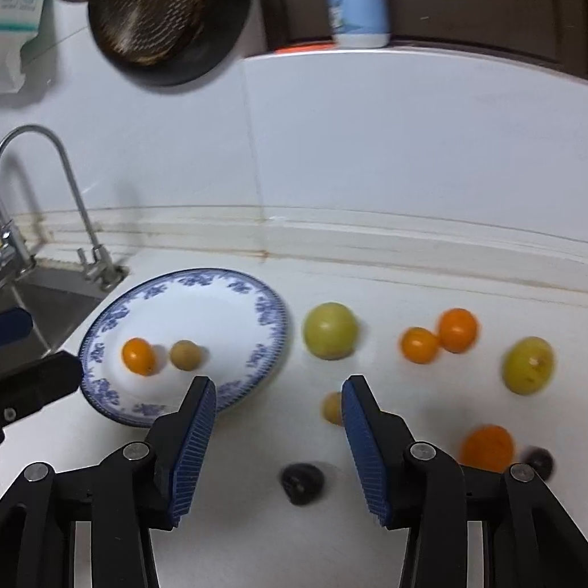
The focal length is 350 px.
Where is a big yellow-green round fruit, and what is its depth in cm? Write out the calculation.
Location: (330, 330)
Edges: (301, 331), (360, 331)
Apparent span = 360 - 301 = 59 px
Physical span ≈ 5.0 cm
Depth = focal length * physical span / apparent span = 350 * 5.0 / 59 = 29.7 cm
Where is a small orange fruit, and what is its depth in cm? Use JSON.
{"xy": [138, 356], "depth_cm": 29.5}
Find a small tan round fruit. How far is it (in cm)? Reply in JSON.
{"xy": [185, 354], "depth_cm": 29.8}
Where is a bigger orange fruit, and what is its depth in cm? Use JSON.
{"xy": [487, 447], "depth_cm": 18.2}
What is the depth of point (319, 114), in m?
0.336
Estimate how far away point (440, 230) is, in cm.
36.8
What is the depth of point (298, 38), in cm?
34.4
